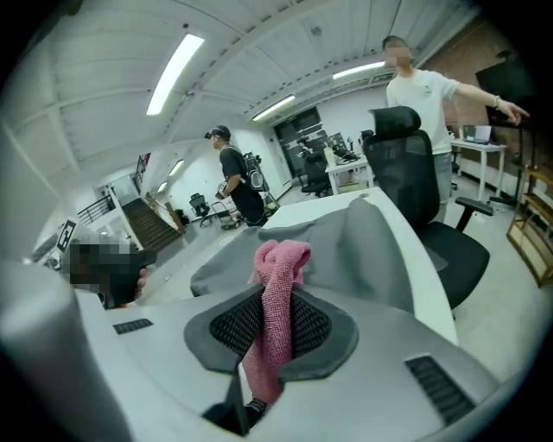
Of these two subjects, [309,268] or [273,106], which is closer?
[309,268]

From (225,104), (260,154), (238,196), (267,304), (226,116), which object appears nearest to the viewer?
(267,304)

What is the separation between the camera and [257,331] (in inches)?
3.22

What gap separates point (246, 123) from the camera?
11.433ft

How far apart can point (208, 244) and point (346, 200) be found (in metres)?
3.200

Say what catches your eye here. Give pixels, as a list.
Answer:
- pink cloth [281,258]

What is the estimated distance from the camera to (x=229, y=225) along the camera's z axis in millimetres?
3476

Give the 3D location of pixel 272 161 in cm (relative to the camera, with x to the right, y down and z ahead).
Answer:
(-2.9, -200.2, 441.8)

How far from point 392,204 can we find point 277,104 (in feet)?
11.490

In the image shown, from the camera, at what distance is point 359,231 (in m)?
0.163

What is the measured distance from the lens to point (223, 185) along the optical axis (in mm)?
1255

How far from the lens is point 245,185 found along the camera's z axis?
1.226m

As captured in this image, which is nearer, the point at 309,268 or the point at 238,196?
the point at 309,268

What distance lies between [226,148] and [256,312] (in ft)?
4.467

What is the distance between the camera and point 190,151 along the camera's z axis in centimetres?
382.5

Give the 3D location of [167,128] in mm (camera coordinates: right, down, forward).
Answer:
(-2367, -2011, 2077)

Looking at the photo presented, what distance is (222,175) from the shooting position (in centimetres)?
375.8

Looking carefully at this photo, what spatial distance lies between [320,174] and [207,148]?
340.4 centimetres
